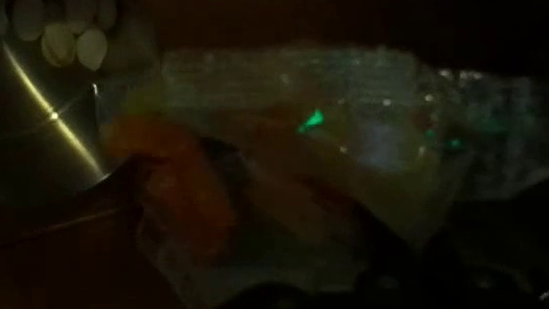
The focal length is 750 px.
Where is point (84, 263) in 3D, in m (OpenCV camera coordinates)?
(-0.086, 0.049, 0.337)

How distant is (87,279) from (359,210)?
209 millimetres

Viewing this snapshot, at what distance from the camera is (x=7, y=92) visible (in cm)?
25.7

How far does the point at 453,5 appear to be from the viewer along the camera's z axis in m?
0.39

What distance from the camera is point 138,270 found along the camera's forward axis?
0.34 m

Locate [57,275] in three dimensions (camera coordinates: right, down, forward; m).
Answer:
(-0.096, 0.054, 0.331)

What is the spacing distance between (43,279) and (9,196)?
0.328ft

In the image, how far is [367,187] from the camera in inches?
6.00

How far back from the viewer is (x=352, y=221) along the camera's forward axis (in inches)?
6.21

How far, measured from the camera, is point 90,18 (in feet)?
0.86

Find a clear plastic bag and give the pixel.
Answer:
[309, 117]

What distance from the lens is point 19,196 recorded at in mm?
242

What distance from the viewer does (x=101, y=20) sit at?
264mm
